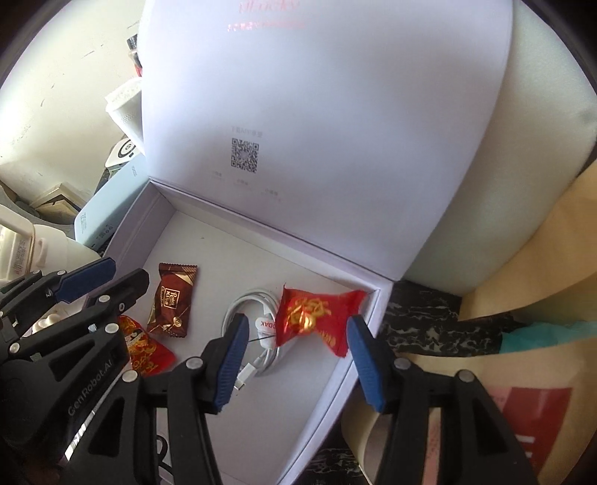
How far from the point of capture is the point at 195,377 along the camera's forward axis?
68 mm

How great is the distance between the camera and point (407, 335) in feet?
0.566

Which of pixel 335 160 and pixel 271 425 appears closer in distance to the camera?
pixel 335 160

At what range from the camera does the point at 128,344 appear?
146mm

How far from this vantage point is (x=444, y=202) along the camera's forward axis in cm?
8.9

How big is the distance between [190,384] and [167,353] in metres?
0.134

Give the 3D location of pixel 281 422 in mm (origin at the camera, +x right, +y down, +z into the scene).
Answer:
(-13, 134, 152)

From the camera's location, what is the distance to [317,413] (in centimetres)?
14.0

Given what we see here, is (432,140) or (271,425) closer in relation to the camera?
(432,140)

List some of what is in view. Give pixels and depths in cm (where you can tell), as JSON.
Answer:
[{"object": "open white box", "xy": [325, 402], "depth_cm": 14.0}, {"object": "brown chocolate wrapper", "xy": [172, 294], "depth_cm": 17.7}, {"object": "coiled white cable", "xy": [253, 324]}]

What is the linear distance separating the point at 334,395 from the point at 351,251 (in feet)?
0.315

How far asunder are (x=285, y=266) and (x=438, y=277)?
0.132 m

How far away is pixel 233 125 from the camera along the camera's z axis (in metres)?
0.107

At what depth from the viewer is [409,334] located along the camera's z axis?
6.79 inches

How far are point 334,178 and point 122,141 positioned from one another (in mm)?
354

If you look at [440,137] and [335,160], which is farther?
[335,160]

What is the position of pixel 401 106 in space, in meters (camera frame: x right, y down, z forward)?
(0.043, -0.062, 0.072)

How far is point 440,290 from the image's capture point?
0.180 m
